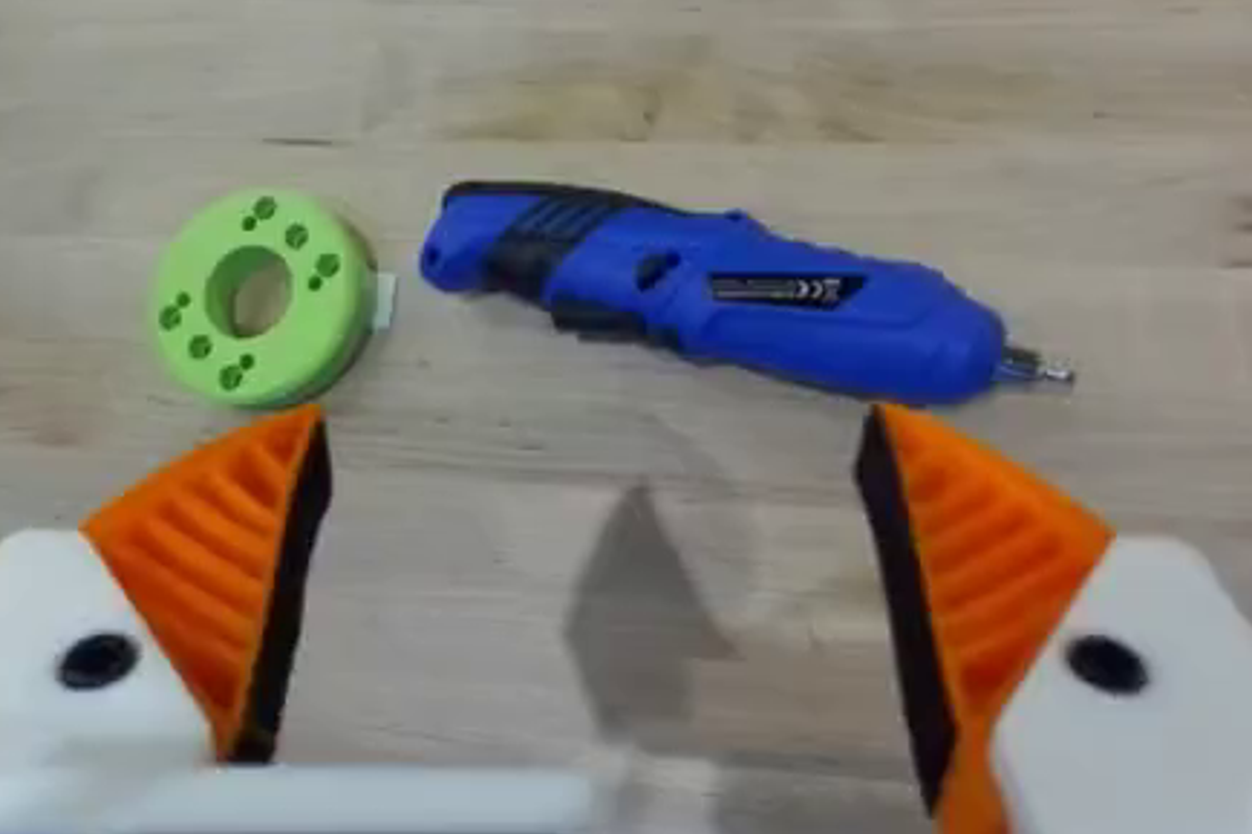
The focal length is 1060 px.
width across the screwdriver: 4.9 cm
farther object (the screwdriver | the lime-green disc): the lime-green disc
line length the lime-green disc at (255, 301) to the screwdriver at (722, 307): 19.7 cm
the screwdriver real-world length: 21.9 cm
